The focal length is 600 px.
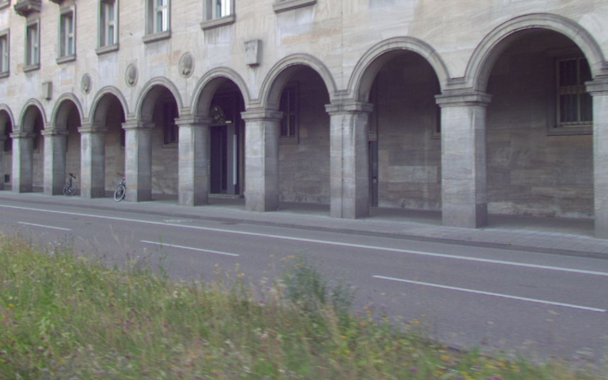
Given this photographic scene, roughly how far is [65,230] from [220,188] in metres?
11.5

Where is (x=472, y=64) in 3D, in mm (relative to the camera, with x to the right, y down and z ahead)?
(4165, -3030, 14737)

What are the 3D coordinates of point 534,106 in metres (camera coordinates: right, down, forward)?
(6.62, -2.33, 17.29)

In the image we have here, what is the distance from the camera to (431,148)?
19461 mm

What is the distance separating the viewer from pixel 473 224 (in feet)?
49.1

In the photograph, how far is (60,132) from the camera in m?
29.1

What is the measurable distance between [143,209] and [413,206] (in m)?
9.87

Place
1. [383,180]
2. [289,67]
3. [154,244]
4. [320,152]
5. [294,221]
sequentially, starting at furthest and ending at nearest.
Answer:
[320,152]
[383,180]
[289,67]
[294,221]
[154,244]

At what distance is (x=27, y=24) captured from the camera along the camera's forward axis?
30.5 metres

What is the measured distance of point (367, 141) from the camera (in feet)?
57.7

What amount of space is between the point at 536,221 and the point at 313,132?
29.6ft

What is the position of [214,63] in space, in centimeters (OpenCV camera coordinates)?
(-319, -439, 2094)

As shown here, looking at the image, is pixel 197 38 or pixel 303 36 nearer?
pixel 303 36

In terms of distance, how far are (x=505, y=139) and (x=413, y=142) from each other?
10.0 feet

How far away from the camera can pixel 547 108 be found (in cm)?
1705

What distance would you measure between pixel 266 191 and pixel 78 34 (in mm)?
13895

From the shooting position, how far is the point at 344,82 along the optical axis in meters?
17.3

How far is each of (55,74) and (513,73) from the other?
21.5 meters

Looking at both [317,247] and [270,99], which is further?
[270,99]

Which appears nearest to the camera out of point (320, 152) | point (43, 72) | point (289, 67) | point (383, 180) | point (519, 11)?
point (519, 11)

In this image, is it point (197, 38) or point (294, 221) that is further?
point (197, 38)

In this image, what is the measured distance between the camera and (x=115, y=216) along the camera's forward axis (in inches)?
807

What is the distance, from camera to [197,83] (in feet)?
71.0
